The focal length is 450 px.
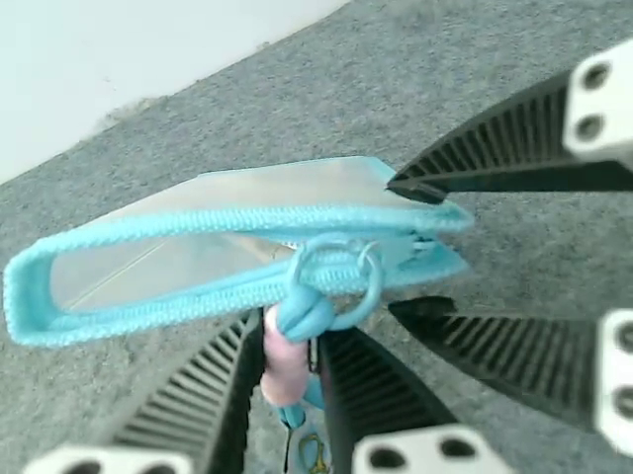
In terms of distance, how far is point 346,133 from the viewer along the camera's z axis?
0.979ft

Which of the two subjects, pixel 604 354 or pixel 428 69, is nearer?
pixel 604 354

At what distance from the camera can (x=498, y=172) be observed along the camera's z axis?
0.371 ft

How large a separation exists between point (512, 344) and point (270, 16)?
37.4cm

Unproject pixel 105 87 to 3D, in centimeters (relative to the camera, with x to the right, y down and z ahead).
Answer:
(-16.9, -12.2, 36.0)

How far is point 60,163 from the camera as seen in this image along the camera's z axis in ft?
1.18

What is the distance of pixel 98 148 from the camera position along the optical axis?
1.177 feet

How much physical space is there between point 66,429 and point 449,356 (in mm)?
203

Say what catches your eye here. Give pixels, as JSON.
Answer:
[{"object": "blue knotted cord", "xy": [302, 316]}, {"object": "zipper ring", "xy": [334, 276]}]

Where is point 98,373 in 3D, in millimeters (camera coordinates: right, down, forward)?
(-116, 72, 240)

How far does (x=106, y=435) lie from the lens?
0.08 meters

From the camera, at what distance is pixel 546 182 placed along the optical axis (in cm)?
10.7

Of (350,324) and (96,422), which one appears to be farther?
(96,422)

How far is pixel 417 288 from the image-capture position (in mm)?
221

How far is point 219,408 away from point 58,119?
1.151 feet

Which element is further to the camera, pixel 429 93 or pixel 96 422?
pixel 429 93

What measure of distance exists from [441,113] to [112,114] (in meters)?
0.26

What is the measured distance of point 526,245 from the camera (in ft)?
0.72
